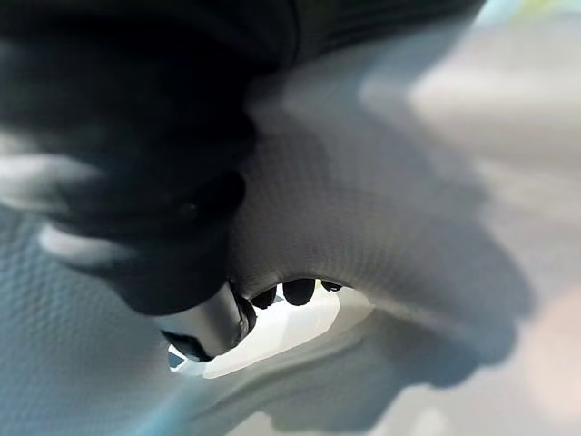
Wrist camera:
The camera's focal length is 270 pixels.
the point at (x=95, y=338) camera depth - 0.07 metres.
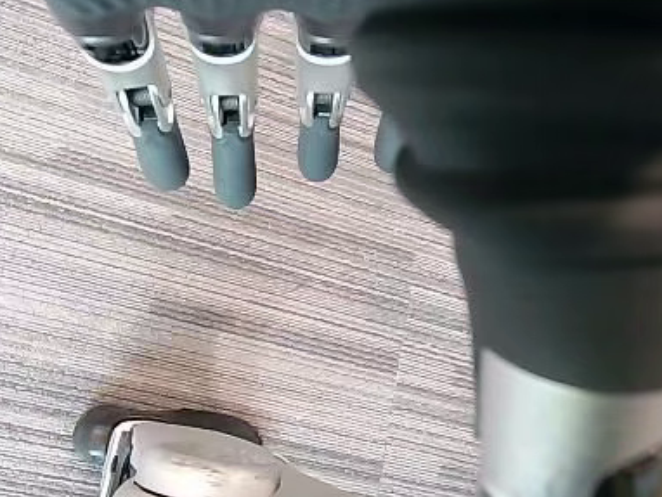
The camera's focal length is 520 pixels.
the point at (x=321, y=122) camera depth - 0.17 metres.
